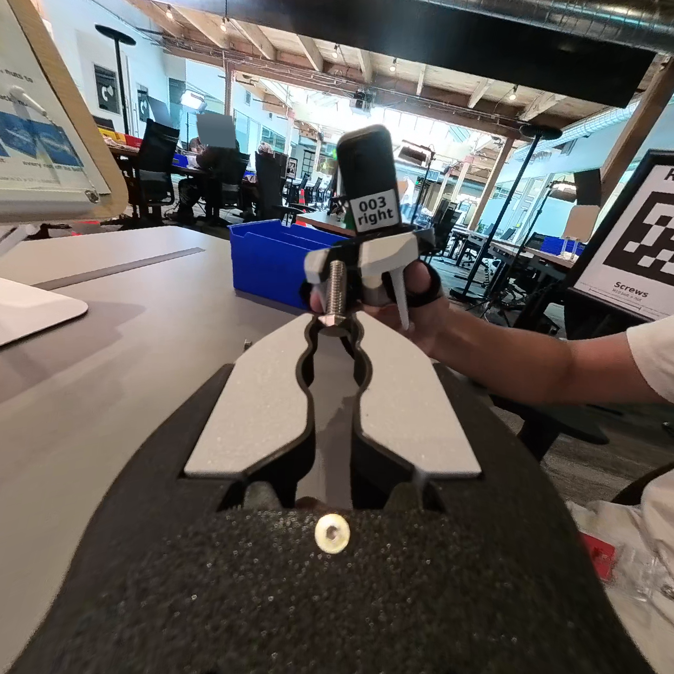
Prompt: Depth estimate for the tilted instruction board at <44, 146>, please.
Response: around 0.8 ft

Prompt: Depth ordering question: the bolt at <336, 293> in front of the spot at <331, 343> relative to the camera? True or false?
Response: true

Prompt: Of the two, the spot at <92, 49> and the spot at <410, 23>, which is closest to the camera?
Response: the spot at <410, 23>

Prompt: What's the camera's distance to the spot at <644, 28>?
Response: around 7.9 ft

Prompt: In this picture, how far from the camera is the spot at <130, 148>?
Response: around 7.6 ft

Prompt: Does the spot at <169, 502> or the spot at <632, 55> sit farther from the camera?
Response: the spot at <632, 55>

